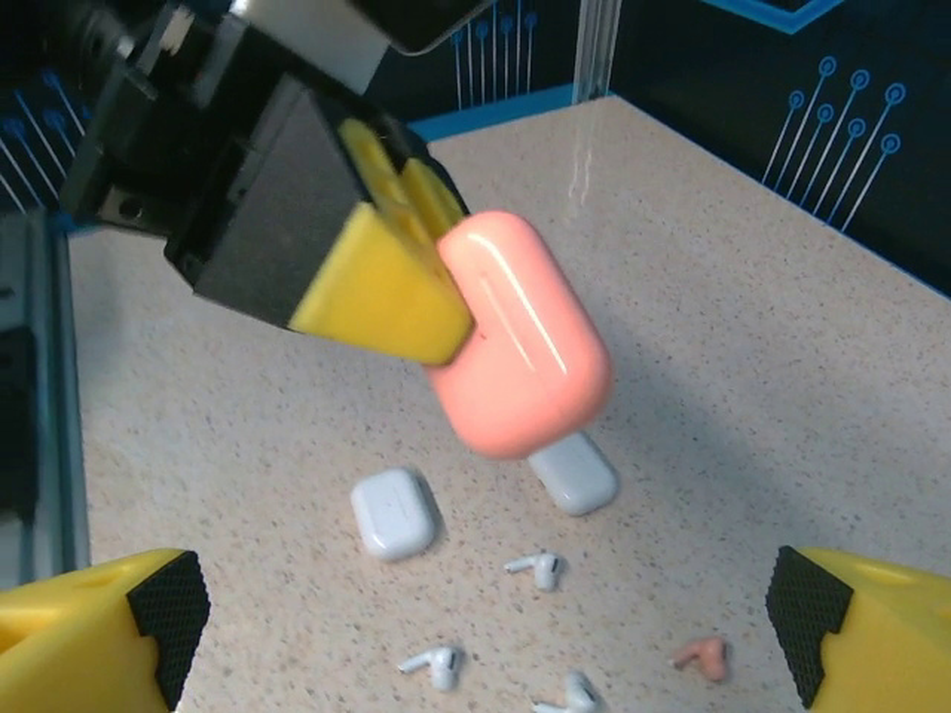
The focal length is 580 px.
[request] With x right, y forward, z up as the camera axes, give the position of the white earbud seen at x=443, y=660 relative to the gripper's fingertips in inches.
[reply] [-0.8, 8.5, -4.9]
